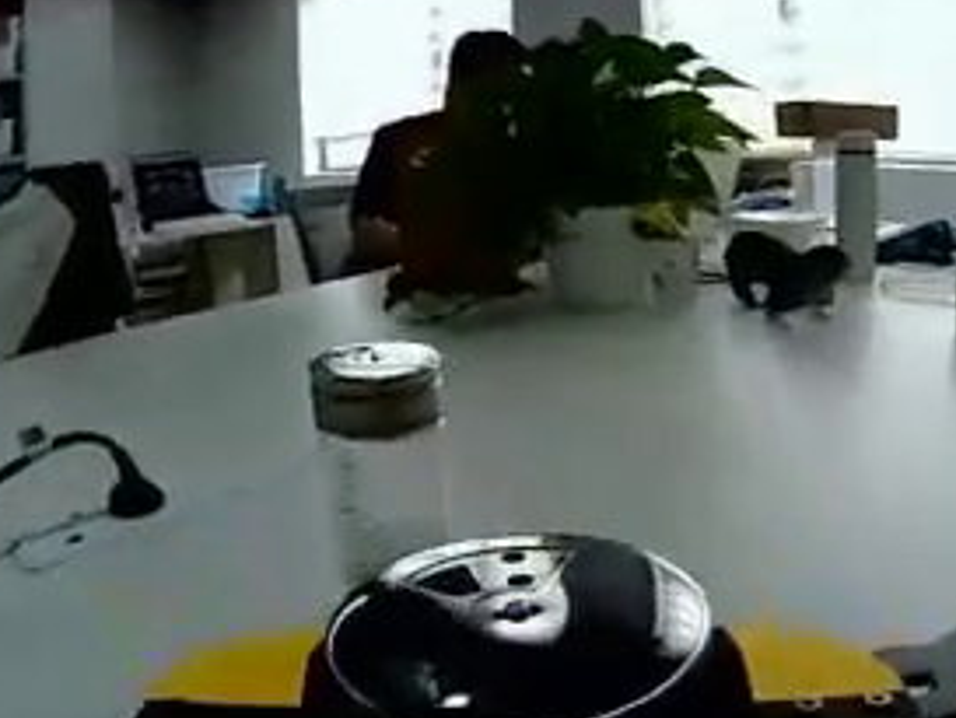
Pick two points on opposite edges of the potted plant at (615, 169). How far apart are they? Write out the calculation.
Real size ≈ 29.4 cm
Endpoints: (502, 85), (688, 223)
Size in the image = √((688 - 502)² + (223 - 85)²) = 232 px
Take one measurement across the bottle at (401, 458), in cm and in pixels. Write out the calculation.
Real size ≈ 4.7 cm
Endpoints: (329, 466), (447, 454)
Size in the image = √((447 - 329)² + (466 - 454)²) = 119 px
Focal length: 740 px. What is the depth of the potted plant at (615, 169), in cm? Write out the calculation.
Distance from the camera = focal length · real size / size in the image = 740 · 29.4 / 232 = 93.8 cm
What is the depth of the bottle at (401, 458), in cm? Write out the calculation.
Distance from the camera = focal length · real size / size in the image = 740 · 4.7 / 119 = 29.2 cm
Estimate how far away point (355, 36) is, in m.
3.760
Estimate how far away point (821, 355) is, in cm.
68.3
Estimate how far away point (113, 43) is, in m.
4.327
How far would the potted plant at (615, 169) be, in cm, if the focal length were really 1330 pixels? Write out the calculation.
Distance from the camera = focal length · real size / size in the image = 1330 · 29.4 / 232 = 168.5 cm
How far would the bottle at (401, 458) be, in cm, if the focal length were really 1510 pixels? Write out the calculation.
Distance from the camera = focal length · real size / size in the image = 1510 · 4.7 / 119 = 59.6 cm
